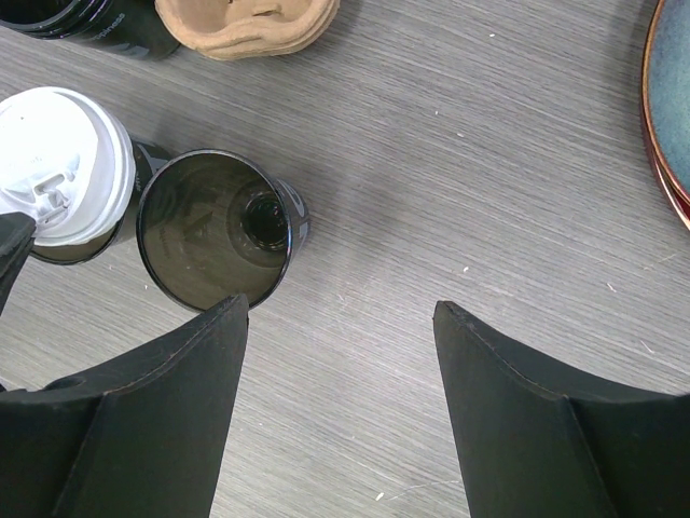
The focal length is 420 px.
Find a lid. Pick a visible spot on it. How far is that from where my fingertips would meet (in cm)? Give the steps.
Where the fingertips would meet: pixel (338, 309), depth ≈ 14.9 cm
Lid: pixel (49, 139), depth ≈ 22.2 cm
Ahead = object depth − fingertip depth = 22.2 − 14.9 = 7.3 cm
Right of the fingertips ≈ -15.5 cm
Down from the fingertips ≈ -8.1 cm
Total distance = √(ahead² + right² + down²) = √(7.3² + (-15.5)² + (-8.1)²) = 19.0 cm
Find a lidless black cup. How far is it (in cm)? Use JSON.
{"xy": [223, 227], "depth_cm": 30.5}
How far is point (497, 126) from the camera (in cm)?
27.7
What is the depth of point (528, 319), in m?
0.29
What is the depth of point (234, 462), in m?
0.35
